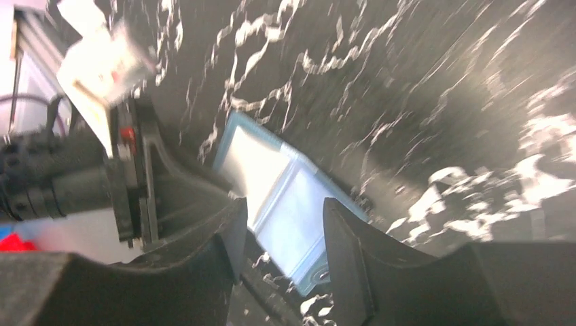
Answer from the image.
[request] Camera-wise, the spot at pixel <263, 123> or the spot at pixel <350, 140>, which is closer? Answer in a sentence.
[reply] Weighing the spot at pixel <263, 123> against the spot at pixel <350, 140> for camera distance, the nearer is the spot at pixel <350, 140>.
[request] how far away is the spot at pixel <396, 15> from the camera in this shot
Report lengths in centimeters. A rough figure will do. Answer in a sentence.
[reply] The distance between the lens and the spot at pixel <396, 15> is 21 cm.
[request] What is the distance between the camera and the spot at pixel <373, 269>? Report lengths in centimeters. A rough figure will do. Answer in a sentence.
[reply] Along the camera's viewing axis, the spot at pixel <373, 269> is 7 cm out.
